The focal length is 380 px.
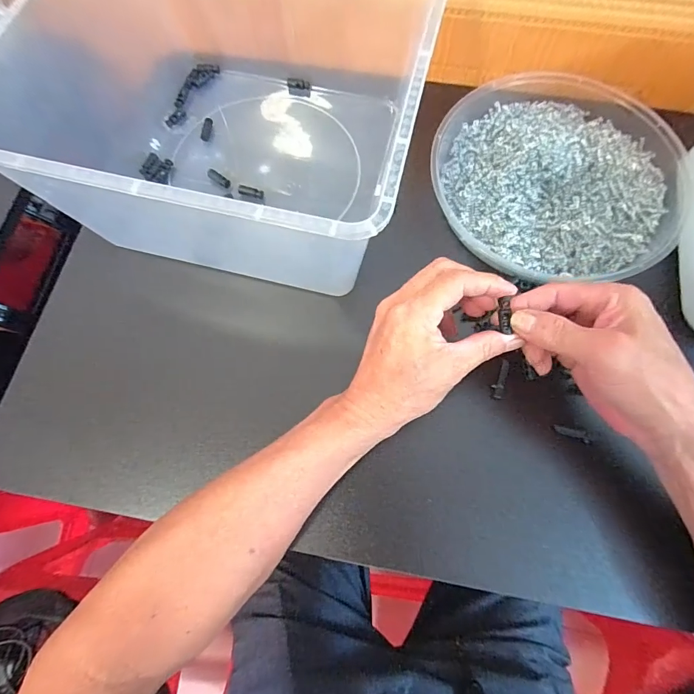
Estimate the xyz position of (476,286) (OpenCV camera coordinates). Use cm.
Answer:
(8.5, -4.0, 25.3)

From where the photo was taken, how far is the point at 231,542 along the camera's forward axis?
248 mm

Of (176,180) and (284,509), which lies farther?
(176,180)

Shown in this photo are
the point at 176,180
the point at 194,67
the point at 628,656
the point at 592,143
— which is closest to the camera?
the point at 592,143

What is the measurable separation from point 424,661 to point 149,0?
2.460 feet

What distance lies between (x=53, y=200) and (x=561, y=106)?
1.606 feet

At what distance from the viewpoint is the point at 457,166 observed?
393mm

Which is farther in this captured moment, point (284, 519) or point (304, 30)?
point (304, 30)

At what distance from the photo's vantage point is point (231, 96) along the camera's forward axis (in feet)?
1.427

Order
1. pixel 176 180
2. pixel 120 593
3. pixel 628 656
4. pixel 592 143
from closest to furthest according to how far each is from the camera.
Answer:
pixel 120 593 < pixel 592 143 < pixel 176 180 < pixel 628 656

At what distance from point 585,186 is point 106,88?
521 mm

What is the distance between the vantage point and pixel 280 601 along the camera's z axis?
429mm

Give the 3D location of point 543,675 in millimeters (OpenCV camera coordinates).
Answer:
(213, 356, 417)

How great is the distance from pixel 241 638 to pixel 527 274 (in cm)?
49.8

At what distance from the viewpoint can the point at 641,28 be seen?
35.9 cm

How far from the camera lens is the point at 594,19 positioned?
36.0 cm

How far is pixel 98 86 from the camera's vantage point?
43.3 centimetres

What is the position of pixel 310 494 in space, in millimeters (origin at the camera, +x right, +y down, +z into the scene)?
(-25, 102, 266)

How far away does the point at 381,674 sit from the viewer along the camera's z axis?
39.9cm

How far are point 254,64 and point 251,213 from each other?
0.343 meters

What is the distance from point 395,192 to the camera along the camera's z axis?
222 mm

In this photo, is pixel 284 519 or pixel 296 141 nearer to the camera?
pixel 284 519

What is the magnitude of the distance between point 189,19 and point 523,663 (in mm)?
795
